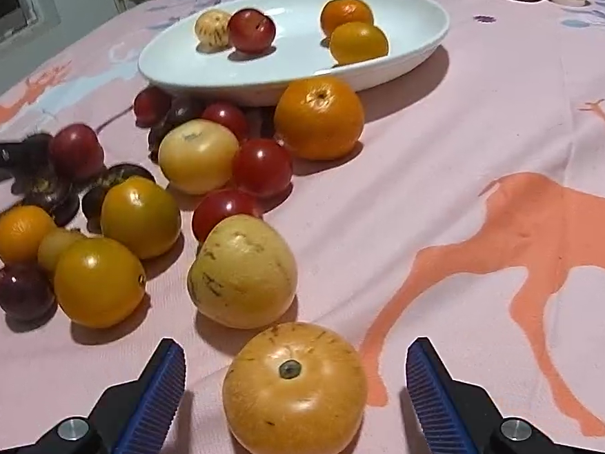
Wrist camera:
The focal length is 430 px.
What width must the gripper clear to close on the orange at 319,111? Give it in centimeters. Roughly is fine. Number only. 5
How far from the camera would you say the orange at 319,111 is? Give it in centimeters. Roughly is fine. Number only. 21
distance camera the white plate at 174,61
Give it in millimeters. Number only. 345
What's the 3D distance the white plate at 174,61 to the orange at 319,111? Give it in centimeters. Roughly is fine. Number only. 21
